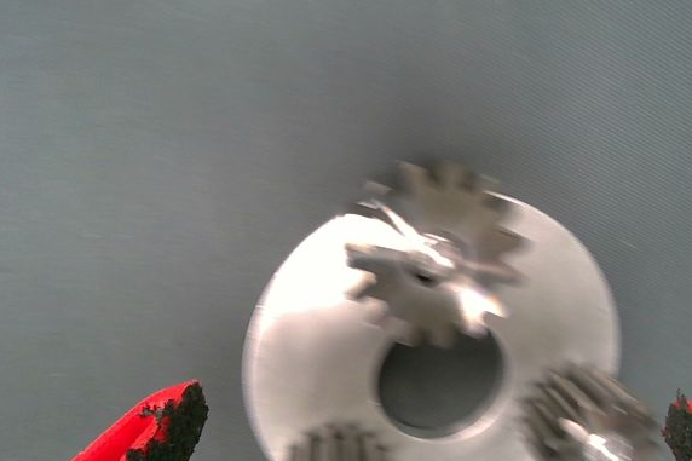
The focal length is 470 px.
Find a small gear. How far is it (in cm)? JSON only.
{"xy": [436, 283], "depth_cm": 12.7}
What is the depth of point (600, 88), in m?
0.157
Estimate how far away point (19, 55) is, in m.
0.128
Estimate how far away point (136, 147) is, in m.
0.139
